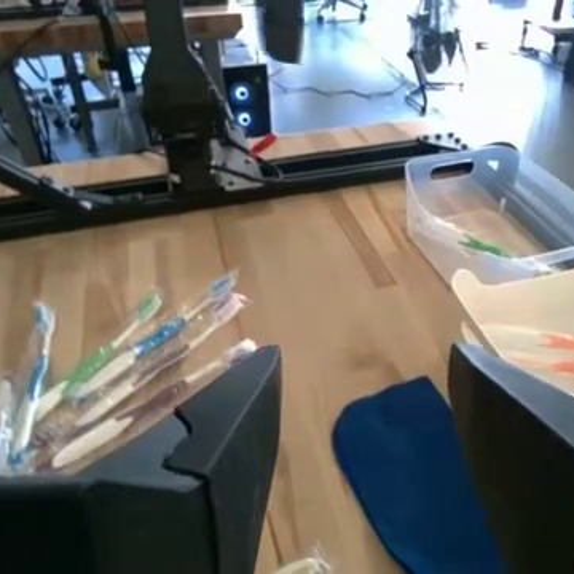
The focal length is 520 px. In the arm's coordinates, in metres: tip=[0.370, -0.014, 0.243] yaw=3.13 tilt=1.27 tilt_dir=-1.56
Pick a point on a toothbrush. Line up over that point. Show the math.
Toothbrush: at (115, 424)
Spot straight below the gripper: below the picture
Gap right in the picture: about -0.186 m
Gap up in the picture: about 0.169 m
Picture right, in the arm's axes = (cos(yaw), sin(yaw)) = (cos(3.13), sin(3.13)) = (-1.000, 0.012)
Picture up, in the arm's axes = (-sin(yaw), cos(yaw)) = (-0.012, -1.000)
Move = gap right * picture right + gap up * picture up = -0.186 * (-1.000, 0.012) + 0.169 * (-0.012, -1.000) = (0.184, -0.171) m
New position = tip + move = (0.370, -0.014) + (0.184, -0.171) = (0.554, -0.185) m
Length of the move = sqrt(0.184^2 + (-0.171)^2) = 0.251 m
Lined up to begin with (within 0.02 m)? 0.251 >= 0.02, so no
